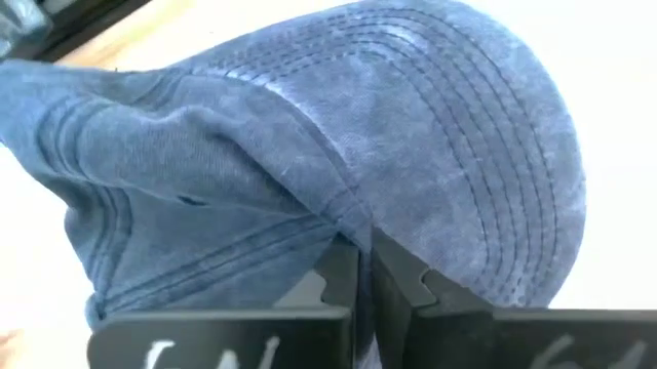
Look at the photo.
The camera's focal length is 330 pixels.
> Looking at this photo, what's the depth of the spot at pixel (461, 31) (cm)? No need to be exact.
Close to 10cm.
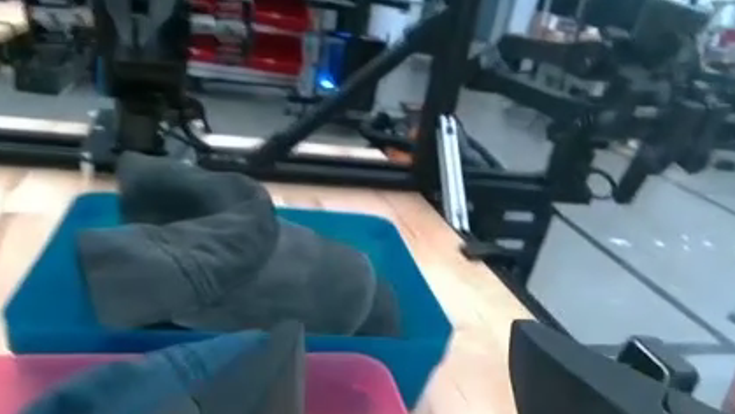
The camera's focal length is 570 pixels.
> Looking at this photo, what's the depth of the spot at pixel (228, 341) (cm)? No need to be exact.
Close to 25cm.
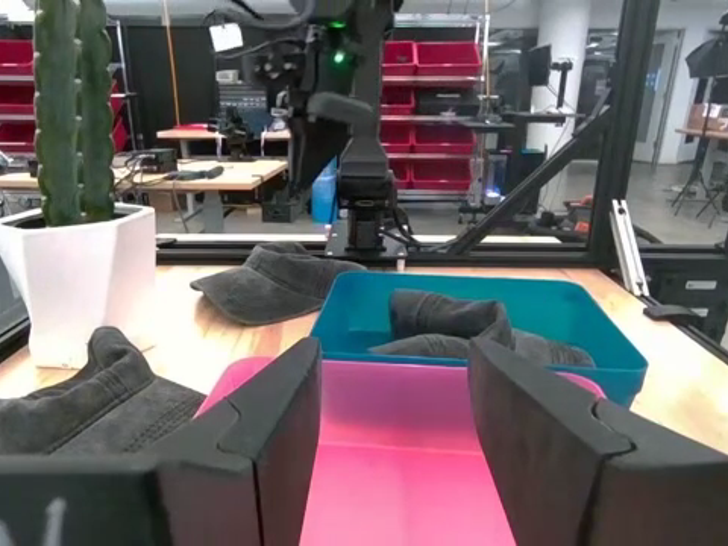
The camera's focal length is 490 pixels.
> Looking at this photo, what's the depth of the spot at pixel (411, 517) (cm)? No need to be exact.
Close to 29cm.
